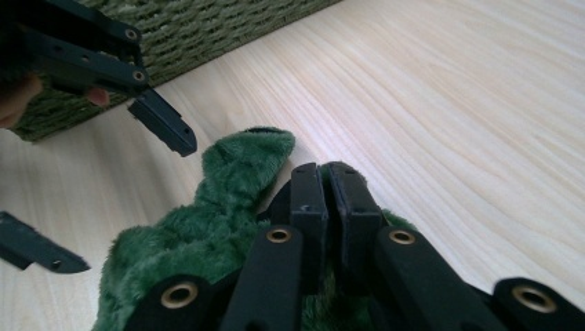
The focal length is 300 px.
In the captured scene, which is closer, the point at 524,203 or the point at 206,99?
the point at 524,203

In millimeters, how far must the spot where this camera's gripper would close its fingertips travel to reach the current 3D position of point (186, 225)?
96

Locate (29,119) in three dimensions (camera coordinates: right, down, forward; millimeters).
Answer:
(-217, -39, 246)

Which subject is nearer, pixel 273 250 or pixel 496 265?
pixel 273 250

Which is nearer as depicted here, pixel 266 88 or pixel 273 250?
pixel 273 250

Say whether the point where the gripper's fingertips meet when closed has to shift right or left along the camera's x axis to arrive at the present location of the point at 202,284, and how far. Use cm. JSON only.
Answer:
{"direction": "left", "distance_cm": 2.7}

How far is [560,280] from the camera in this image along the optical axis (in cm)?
16.9

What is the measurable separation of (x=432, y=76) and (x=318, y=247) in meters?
0.230

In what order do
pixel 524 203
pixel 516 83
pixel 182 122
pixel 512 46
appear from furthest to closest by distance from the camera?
pixel 512 46 → pixel 516 83 → pixel 524 203 → pixel 182 122

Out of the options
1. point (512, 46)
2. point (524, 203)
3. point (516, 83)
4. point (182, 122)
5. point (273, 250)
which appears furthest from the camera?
point (512, 46)

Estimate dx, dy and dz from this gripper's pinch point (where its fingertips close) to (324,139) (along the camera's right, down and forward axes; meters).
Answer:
(0.017, -0.029, 0.120)

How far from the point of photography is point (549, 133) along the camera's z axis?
215 mm

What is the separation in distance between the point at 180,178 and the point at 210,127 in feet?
0.164

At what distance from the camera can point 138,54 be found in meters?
0.173

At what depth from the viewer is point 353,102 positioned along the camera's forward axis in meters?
0.247

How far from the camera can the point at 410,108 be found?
23.9 centimetres

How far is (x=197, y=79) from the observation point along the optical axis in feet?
0.923

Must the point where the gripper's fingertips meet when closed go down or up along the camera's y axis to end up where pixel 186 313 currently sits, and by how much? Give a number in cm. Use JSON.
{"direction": "down", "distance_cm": 1.8}

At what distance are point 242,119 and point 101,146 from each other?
12.2cm

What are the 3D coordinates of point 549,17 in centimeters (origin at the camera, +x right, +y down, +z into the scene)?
(23.8, -13.7, 27.4)

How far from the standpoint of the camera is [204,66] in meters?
0.288

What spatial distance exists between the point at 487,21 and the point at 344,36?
135mm

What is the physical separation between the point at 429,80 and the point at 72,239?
30.3cm

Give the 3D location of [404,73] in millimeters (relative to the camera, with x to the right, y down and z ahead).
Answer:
(98, -80, 258)

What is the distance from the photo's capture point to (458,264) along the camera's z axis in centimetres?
17.8

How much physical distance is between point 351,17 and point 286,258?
302mm

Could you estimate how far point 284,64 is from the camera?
279 mm
